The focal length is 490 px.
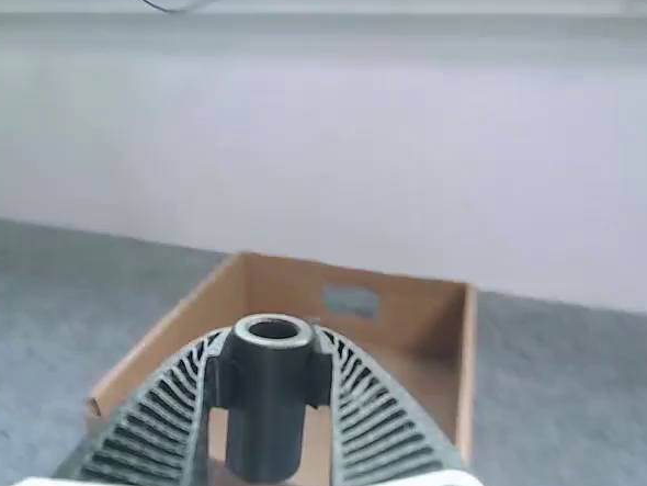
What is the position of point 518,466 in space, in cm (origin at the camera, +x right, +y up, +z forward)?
(11.6, -13.4, 29.4)

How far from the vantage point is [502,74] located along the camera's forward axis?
0.401 meters

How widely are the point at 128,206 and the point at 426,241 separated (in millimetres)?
331

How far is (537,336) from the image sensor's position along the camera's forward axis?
1.378ft

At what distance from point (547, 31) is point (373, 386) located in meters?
0.374

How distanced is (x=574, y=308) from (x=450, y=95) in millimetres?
229

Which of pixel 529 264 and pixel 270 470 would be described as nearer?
pixel 270 470

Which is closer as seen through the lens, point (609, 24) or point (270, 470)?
point (270, 470)

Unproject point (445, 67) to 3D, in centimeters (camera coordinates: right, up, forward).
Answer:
(10.1, 14.5, 41.0)

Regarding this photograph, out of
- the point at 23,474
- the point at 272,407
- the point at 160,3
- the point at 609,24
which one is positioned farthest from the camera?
the point at 160,3

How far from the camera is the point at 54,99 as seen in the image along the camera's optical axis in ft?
1.733

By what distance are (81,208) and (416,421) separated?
57.9 centimetres

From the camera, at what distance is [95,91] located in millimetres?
511

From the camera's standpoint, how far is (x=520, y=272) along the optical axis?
466 mm

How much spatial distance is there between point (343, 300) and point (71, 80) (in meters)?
0.362

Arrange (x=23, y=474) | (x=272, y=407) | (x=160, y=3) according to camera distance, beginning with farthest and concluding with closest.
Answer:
(x=160, y=3), (x=23, y=474), (x=272, y=407)

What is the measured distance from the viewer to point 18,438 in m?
0.316

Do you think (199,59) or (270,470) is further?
(199,59)

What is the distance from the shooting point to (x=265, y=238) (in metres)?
0.529

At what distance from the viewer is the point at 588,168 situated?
0.413m

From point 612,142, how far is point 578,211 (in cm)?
6.3

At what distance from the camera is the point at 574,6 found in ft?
1.160

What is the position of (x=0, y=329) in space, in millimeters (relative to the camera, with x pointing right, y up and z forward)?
(-276, -74, 425)
